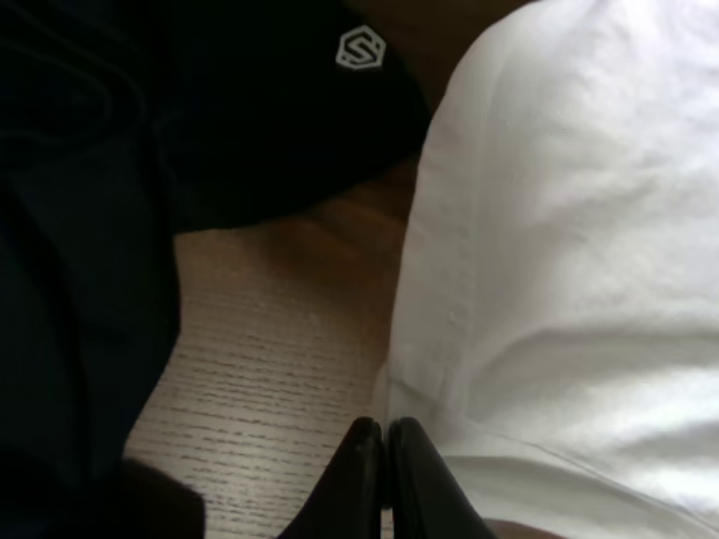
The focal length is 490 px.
Query: What depth would a depth sensor at the camera report for the spot at pixel column 539, row 267? Measure in centimetres.
Result: 18.6
Query: How far away does the spot at pixel column 435, row 44 sit from the point where this was shot? Measure in centimetres.
Result: 19.7
Query: distance camera the spot at pixel column 471, row 451
Measure in centimetres.
Result: 18.6
Query: The spot at pixel column 144, row 303 is how far from the spot at pixel column 650, row 253? Measure in centimetres.
Result: 19.9
Query: how far between the spot at pixel column 435, row 44 and the spot at pixel column 396, row 219
Measure in centimetres.
Result: 7.4
Query: Range to the spot at pixel column 650, row 253? Measure in centimetres.
Result: 19.1
Query: what is distance of the spot at pixel column 366, row 41 to the camera
Measure in centimetres.
Result: 18.2
